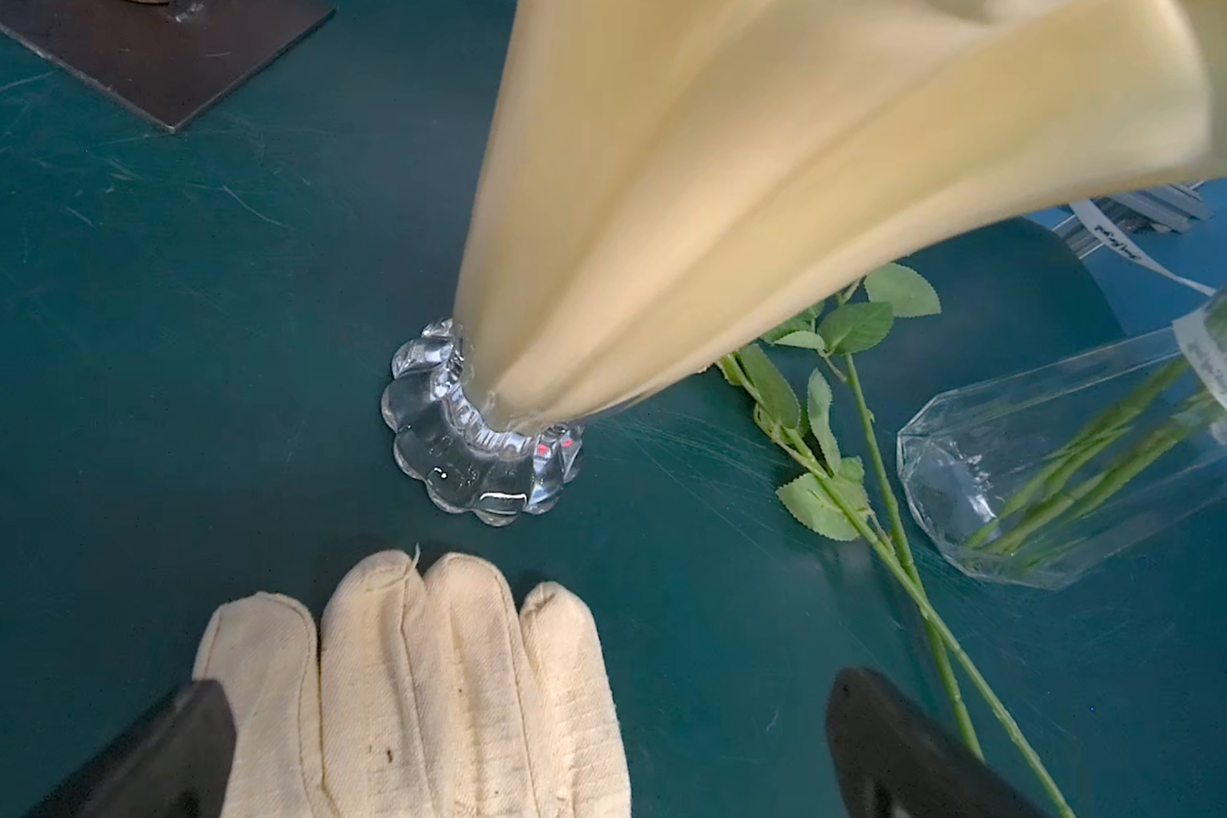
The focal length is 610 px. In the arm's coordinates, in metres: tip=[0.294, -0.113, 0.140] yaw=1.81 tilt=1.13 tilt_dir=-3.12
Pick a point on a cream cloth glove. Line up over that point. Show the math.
Cream cloth glove: at (455, 729)
Spot straight below the gripper: (372, 731)
Error right in the image ≈ 0.025 m
Error up in the image ≈ 0.001 m
Image right, in the arm's axes = (cos(yaw), sin(yaw)) = (cos(1.81), sin(1.81)) = (-0.237, 0.972)
Image up, in the arm's axes = (-sin(yaw), cos(yaw)) = (-0.972, -0.237)
Move = error right × image right + error up × image up = 0.025 × (-0.237, 0.972) + 0.001 × (-0.972, -0.237) = (-0.007, 0.024) m
Target = tip + move = (0.294, -0.113) + (-0.007, 0.024) = (0.287, -0.089) m
Length of the move = √((-0.007)² + 0.024²) = 0.025 m
Lined up before the move (within 0.02 m)? 0.025 ≥ 0.02, so no
